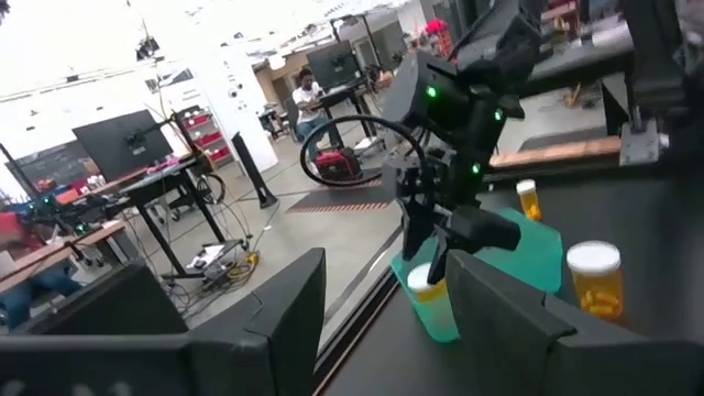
fingertip-to-white round cap at pixel column 419, row 285 distance:
316 millimeters
